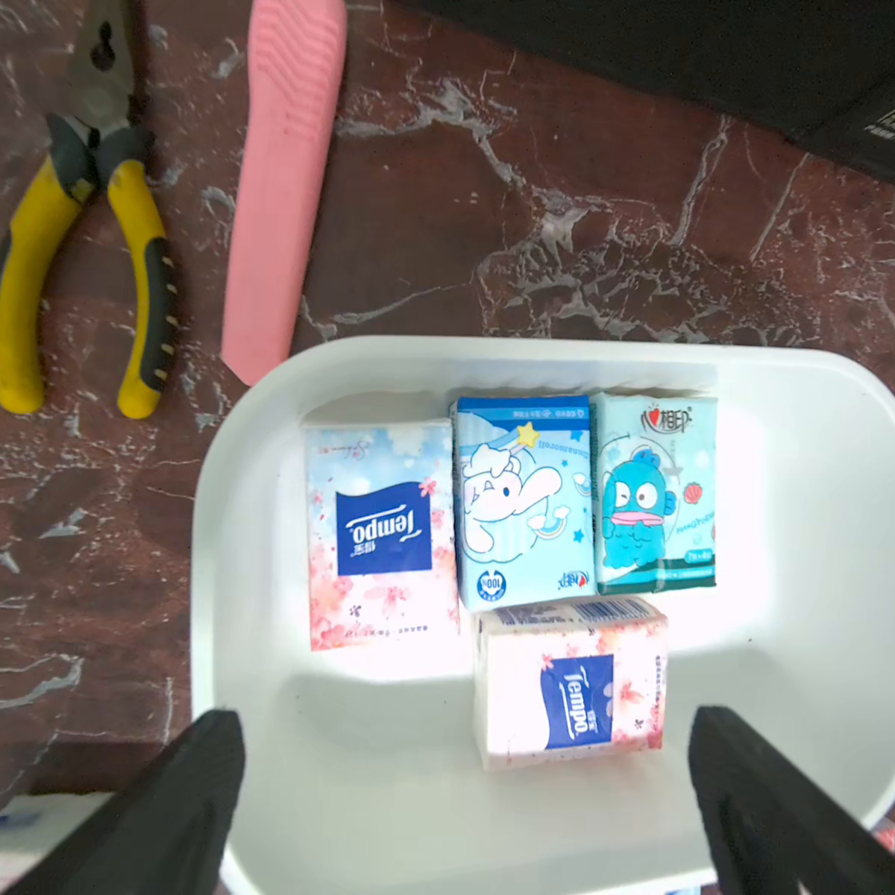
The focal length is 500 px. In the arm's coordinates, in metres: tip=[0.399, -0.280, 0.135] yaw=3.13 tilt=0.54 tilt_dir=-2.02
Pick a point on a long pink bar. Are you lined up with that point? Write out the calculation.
Long pink bar: pixel (284, 192)
Going straight down, the gripper lands at: (407, 601)
Error right in the image: about -0.044 m
Error up in the image: about 0.142 m
Image right, in the arm's axes = (cos(yaw), sin(yaw)) = (cos(3.13), sin(3.13)) = (-1.000, 0.012)
Image up, in the arm's axes = (-sin(yaw), cos(yaw)) = (-0.012, -1.000)
Move = error right * image right + error up * image up = -0.044 * (-1.000, 0.012) + 0.142 * (-0.012, -1.000) = (0.042, -0.143) m
Goal = tip + move = (0.399, -0.280) + (0.042, -0.143) = (0.441, -0.423) m
Distance to move = sqrt(0.042^2 + (-0.143)^2) = 0.149 m
Lined up (within 0.02 m)? 0.149 >= 0.02, so no
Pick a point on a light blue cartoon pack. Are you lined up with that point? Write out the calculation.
Light blue cartoon pack: pixel (523, 504)
Going straight down, the gripper lands at: (407, 601)
Error right in the image: about 0.043 m
Error up in the image: about 0.031 m
Image right, in the arm's axes = (cos(yaw), sin(yaw)) = (cos(3.13), sin(3.13)) = (-1.000, 0.012)
Image up, in the arm's axes = (-sin(yaw), cos(yaw)) = (-0.012, -1.000)
Move = error right * image right + error up * image up = 0.043 * (-1.000, 0.012) + 0.031 * (-0.012, -1.000) = (-0.043, -0.030) m
Goal = tip + move = (0.399, -0.280) + (-0.043, -0.030) = (0.356, -0.310) m
Distance to move = sqrt((-0.043)^2 + (-0.030)^2) = 0.052 m
Lined up (within 0.02 m)? 0.052 >= 0.02, so no
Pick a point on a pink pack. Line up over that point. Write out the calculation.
Pink pack: pixel (383, 533)
Going straight down, the gripper lands at: (407, 601)
Error right in the image: about -0.008 m
Error up in the image: about 0.023 m
Image right, in the arm's axes = (cos(yaw), sin(yaw)) = (cos(3.13), sin(3.13)) = (-1.000, 0.012)
Image up, in the arm's axes = (-sin(yaw), cos(yaw)) = (-0.012, -1.000)
Move = error right * image right + error up * image up = -0.008 * (-1.000, 0.012) + 0.023 * (-0.012, -1.000) = (0.008, -0.023) m
Goal = tip + move = (0.399, -0.280) + (0.008, -0.023) = (0.407, -0.303) m
Distance to move = sqrt(0.008^2 + (-0.023)^2) = 0.024 m
Lined up already (within 0.02 m)? 0.024 >= 0.02, so no
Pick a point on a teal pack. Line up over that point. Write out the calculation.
Teal pack: pixel (658, 493)
Going straight down, the gripper lands at: (407, 601)
Error right in the image: about 0.098 m
Error up in the image: about 0.034 m
Image right, in the arm's axes = (cos(yaw), sin(yaw)) = (cos(3.13), sin(3.13)) = (-1.000, 0.012)
Image up, in the arm's axes = (-sin(yaw), cos(yaw)) = (-0.012, -1.000)
Move = error right * image right + error up * image up = 0.098 * (-1.000, 0.012) + 0.034 * (-0.012, -1.000) = (-0.098, -0.033) m
Goal = tip + move = (0.399, -0.280) + (-0.098, -0.033) = (0.301, -0.313) m
Distance to move = sqrt((-0.098)^2 + (-0.033)^2) = 0.103 m
Lined up already (within 0.02 m)? 0.103 >= 0.02, so no
